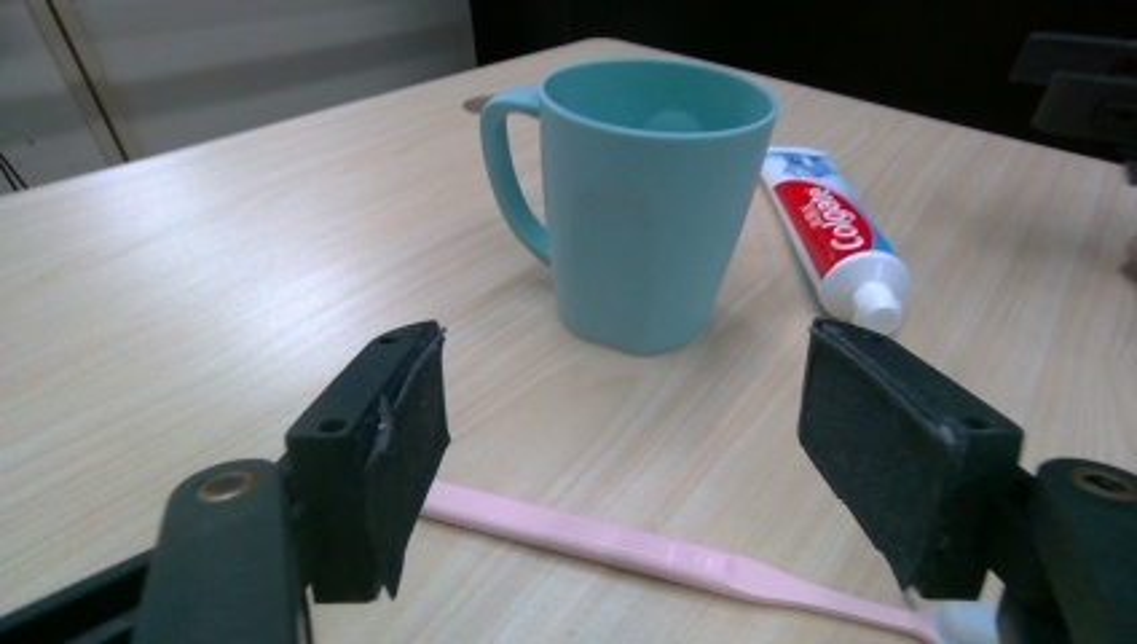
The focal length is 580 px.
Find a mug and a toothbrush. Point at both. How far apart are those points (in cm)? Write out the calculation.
Mug: pixel (658, 202), depth ~ 19.7 cm
Toothbrush: pixel (644, 551), depth ~ 17.9 cm
Gap across the image ~ 11.1 cm
Depth gap = 19.7 - 17.9 = 1.8 cm
Straight-line distance = sqrt(gap across the image**2 + depth gap**2) = sqrt(11.1**2 + 1.8**2) = 11.2 cm
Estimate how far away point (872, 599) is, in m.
0.172
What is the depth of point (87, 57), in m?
1.069
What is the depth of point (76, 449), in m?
0.204
